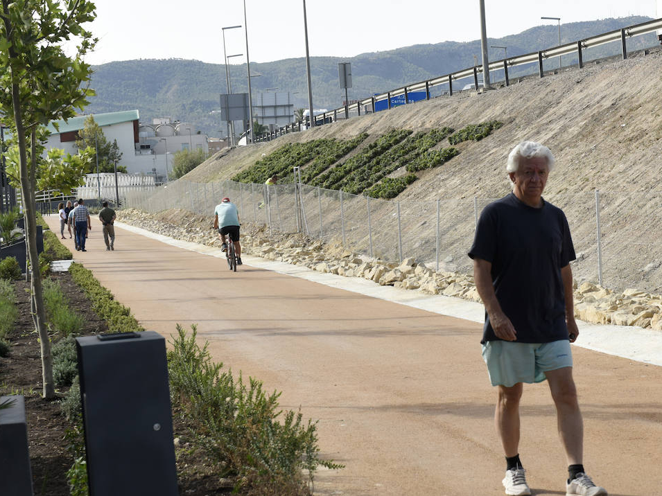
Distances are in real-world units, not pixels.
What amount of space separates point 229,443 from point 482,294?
190 cm

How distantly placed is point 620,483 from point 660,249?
11371 mm

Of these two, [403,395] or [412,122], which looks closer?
[403,395]

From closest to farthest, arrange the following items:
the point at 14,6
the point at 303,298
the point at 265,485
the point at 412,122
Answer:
1. the point at 265,485
2. the point at 14,6
3. the point at 303,298
4. the point at 412,122

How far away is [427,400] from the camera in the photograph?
8.39 metres

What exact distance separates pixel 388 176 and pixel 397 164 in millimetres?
1015

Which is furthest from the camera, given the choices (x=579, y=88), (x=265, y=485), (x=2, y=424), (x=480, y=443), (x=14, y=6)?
(x=579, y=88)

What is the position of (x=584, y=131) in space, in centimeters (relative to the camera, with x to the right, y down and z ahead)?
(733, -338, 2752)

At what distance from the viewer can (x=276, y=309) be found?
1603cm

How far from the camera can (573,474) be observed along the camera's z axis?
533 centimetres

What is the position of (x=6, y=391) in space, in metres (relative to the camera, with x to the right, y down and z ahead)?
(-2.99, 1.33, 8.82)

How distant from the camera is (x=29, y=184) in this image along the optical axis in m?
9.37

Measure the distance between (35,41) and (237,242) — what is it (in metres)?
15.6

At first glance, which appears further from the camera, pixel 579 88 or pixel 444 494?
pixel 579 88

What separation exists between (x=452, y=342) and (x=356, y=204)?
18129 mm

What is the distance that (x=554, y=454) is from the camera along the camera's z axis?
6389 millimetres

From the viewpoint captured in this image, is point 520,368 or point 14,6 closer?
point 520,368

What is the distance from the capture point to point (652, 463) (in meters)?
6.09

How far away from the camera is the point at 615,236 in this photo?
1819cm

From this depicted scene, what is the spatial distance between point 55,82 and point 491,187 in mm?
19628

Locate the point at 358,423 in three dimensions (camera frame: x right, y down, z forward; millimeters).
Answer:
(218, 1416, 7660)

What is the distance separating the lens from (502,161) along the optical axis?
2938 cm

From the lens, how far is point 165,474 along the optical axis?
3.90 m
